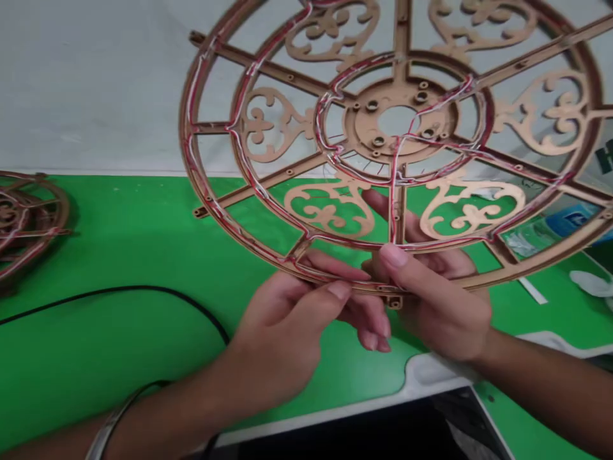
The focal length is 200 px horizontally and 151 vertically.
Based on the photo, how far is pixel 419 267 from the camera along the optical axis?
0.100 meters

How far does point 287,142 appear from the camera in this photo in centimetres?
12.1

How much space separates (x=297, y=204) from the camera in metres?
0.121

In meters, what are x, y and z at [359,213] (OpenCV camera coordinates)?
(0.031, -0.013, 0.113)

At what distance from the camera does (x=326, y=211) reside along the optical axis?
0.117 m

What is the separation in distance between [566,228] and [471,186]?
0.832 ft

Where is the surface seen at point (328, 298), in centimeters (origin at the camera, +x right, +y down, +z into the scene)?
(1.1, 4.3, 9.5)

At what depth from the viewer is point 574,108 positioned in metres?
0.088

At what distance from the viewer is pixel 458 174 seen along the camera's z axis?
0.102 meters

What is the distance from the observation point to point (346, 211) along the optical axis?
115mm

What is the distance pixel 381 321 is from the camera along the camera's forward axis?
0.347 feet

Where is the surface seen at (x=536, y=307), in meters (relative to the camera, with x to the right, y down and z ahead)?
(0.291, 0.130, 0.218)

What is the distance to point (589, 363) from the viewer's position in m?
0.152
